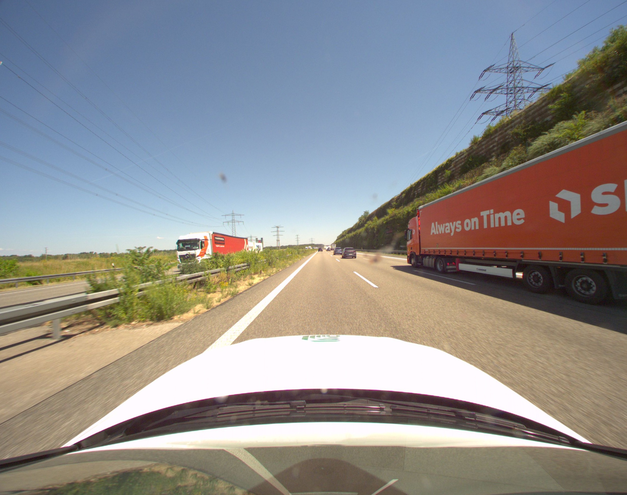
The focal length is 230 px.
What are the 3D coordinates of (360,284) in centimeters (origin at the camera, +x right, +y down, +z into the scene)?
(175, 156, 964)

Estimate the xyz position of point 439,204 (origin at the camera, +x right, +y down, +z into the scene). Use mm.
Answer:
(6533, -2181, 12580)

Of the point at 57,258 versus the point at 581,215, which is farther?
the point at 57,258

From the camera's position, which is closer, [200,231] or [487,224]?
[487,224]

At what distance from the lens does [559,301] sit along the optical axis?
603 centimetres

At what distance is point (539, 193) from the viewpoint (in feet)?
22.5

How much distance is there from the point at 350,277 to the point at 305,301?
545 centimetres

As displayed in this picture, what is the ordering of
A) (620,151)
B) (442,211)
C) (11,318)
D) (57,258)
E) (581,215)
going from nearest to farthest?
(11,318)
(620,151)
(581,215)
(442,211)
(57,258)

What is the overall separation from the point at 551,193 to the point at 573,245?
1.53 metres

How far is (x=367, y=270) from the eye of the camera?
1530cm

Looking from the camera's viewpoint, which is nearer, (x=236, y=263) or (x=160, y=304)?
(x=160, y=304)

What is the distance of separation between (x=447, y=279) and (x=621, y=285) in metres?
5.28

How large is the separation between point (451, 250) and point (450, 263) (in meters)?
0.74

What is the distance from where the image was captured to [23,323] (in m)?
3.55

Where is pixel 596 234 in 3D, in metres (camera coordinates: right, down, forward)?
(6.54, -0.26, 5.51)

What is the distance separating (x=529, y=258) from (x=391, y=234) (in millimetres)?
49288

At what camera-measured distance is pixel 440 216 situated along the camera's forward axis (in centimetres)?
1259

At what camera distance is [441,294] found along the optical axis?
23.7ft

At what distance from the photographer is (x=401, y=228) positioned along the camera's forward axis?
46.6 metres

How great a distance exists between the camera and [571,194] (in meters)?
6.02

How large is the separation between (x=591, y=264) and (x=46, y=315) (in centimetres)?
1119

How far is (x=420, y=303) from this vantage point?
6152 mm

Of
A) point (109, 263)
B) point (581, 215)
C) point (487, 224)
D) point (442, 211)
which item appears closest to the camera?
point (581, 215)
